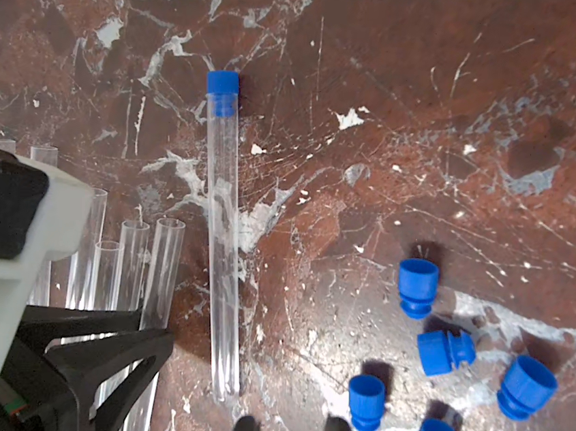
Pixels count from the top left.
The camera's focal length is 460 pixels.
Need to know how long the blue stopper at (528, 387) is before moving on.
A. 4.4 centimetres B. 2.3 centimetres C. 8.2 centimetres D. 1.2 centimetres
B
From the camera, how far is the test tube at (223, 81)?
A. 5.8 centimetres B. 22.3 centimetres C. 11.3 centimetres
B
